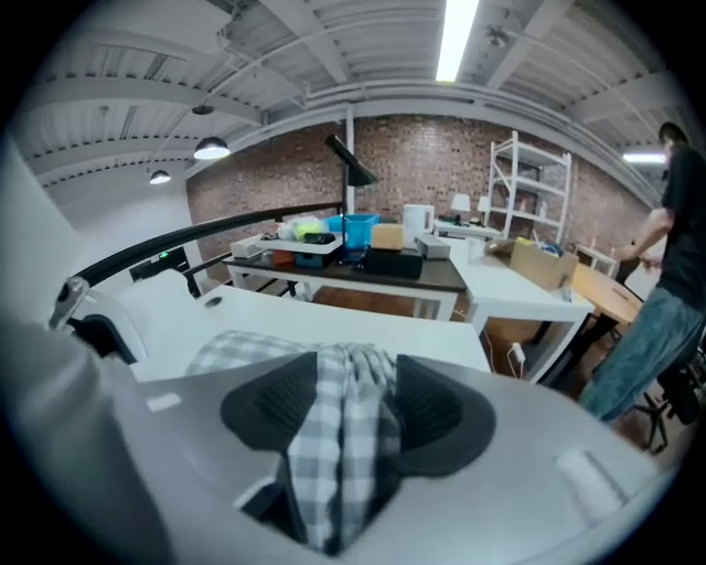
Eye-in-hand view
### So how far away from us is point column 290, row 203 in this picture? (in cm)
300.5

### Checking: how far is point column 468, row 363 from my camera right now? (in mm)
242

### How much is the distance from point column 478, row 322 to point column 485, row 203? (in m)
1.924

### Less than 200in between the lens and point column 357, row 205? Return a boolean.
True

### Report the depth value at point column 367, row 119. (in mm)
2036

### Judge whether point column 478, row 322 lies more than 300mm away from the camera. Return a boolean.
True

